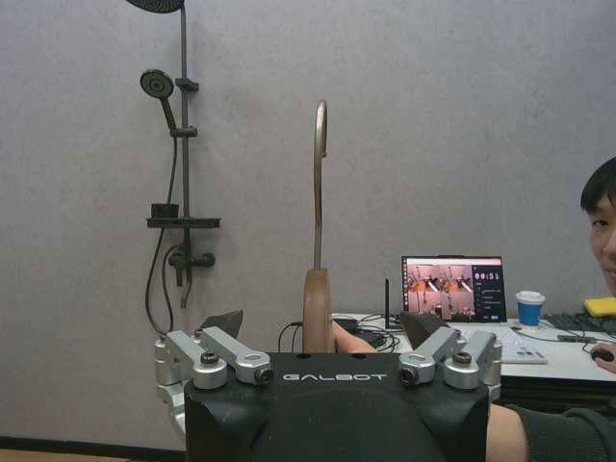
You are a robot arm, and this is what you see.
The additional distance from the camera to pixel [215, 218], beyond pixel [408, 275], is 0.3 meters.
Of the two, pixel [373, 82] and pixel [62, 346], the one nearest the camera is pixel [373, 82].
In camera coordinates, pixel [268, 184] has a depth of 1.6 meters.
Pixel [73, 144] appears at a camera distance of 1.6 meters.
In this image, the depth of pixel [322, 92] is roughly 1.5 meters.
